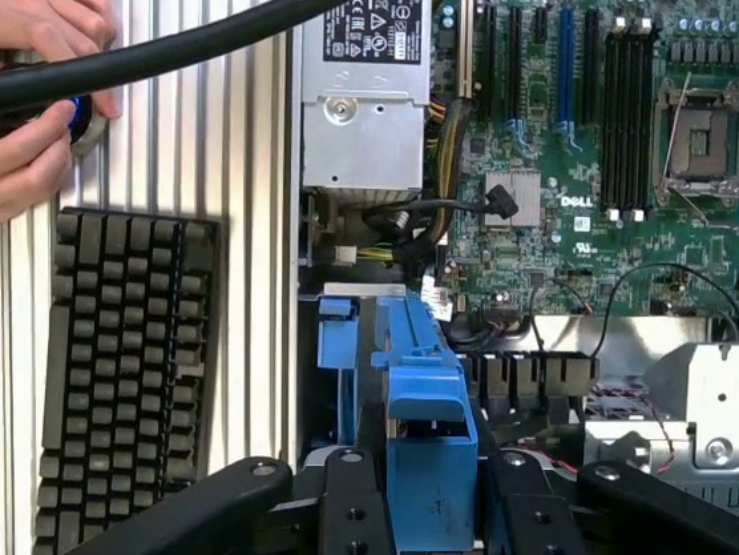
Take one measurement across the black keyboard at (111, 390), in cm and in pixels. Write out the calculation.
True size: about 12.2 cm
Edge pixels: (46, 386), (204, 397)
Apparent size = sqrt((204 - 46)^2 + (397 - 386)^2) = 158 px
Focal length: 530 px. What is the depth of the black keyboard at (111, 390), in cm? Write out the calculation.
Depth = focal length * true size / apparent size = 530 * 12.2 / 158 = 40.9 cm
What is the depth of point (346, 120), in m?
0.275
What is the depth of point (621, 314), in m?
0.439
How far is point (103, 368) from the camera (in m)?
0.409
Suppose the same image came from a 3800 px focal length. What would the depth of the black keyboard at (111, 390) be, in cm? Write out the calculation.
Depth = focal length * true size / apparent size = 3800 * 12.2 / 158 = 293.4 cm
